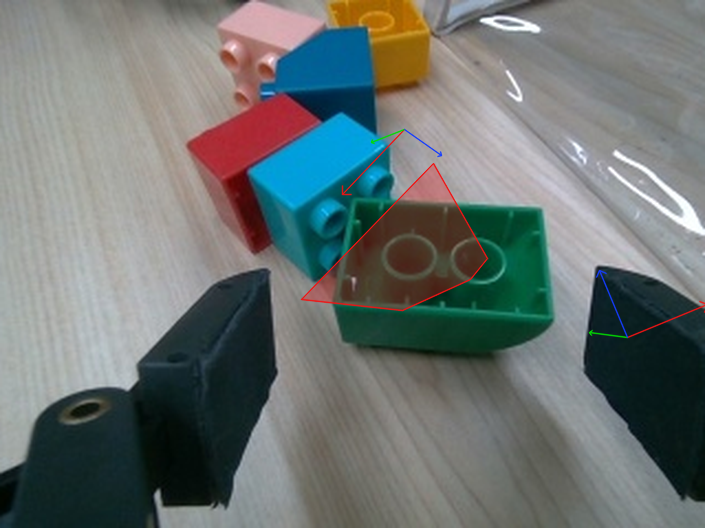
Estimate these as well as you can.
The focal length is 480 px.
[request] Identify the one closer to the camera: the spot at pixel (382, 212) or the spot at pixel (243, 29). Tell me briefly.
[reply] That's the spot at pixel (382, 212).
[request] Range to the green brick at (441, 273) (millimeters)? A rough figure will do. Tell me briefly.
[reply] It's roughly 114mm from the lens.
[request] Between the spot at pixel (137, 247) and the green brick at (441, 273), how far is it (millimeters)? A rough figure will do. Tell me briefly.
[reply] Just about 94mm.
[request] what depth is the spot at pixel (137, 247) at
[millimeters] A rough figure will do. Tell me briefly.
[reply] 151mm or so.
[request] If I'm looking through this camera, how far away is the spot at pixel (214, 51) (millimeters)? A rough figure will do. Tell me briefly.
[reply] It's roughly 209mm from the lens.
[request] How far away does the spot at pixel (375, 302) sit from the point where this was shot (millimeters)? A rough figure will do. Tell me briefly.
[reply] I'd estimate 115mm.
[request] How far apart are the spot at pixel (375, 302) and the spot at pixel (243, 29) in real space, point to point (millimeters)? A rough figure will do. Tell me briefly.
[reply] Estimated: 104mm.
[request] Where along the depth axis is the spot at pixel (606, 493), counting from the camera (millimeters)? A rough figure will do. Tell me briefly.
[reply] Estimated at 100mm.
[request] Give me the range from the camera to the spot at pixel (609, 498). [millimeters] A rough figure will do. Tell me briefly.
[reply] The spot at pixel (609, 498) sits about 100mm away.
